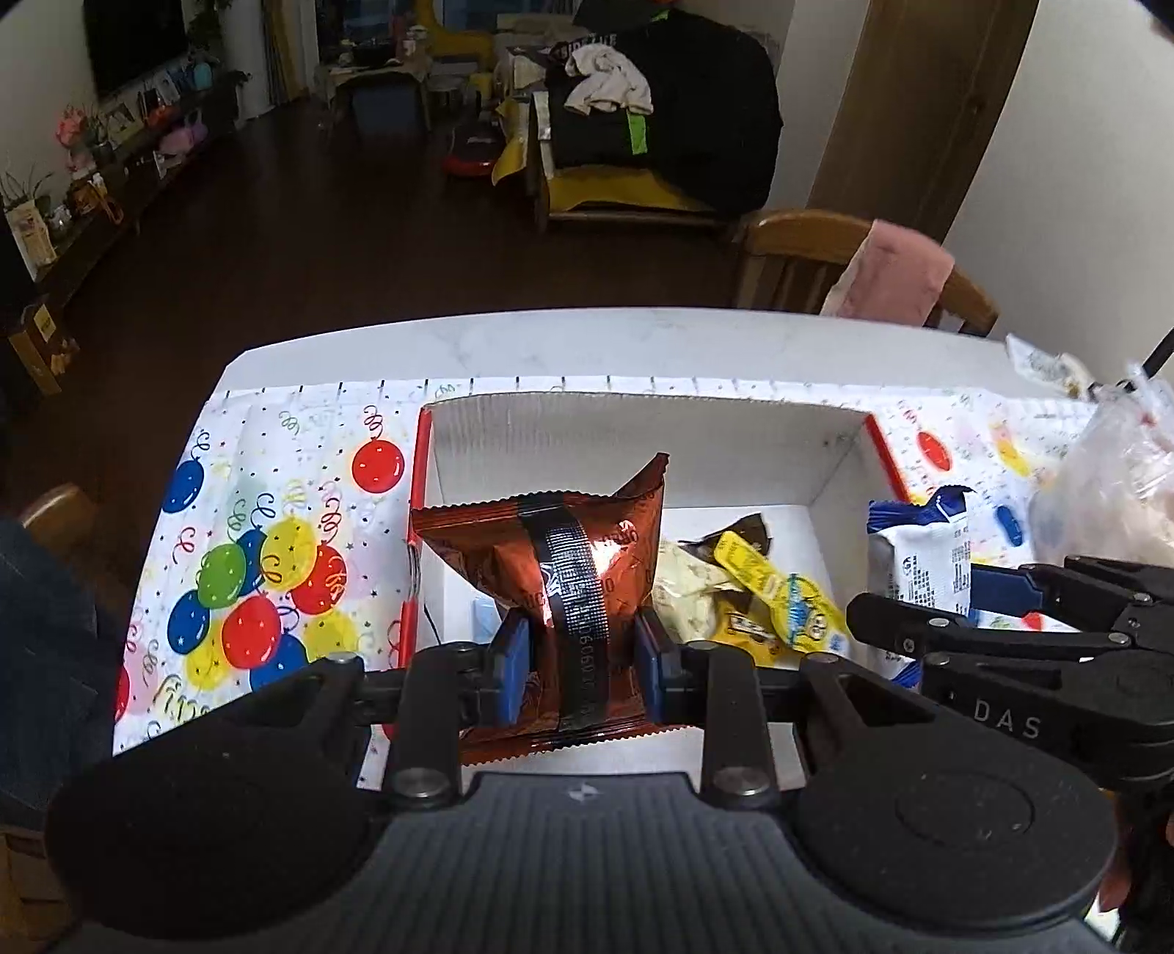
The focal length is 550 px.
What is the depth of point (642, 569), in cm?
15.4
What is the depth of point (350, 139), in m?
2.514
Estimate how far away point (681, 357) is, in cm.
48.9
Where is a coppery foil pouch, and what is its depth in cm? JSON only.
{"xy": [572, 558], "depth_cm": 14.6}
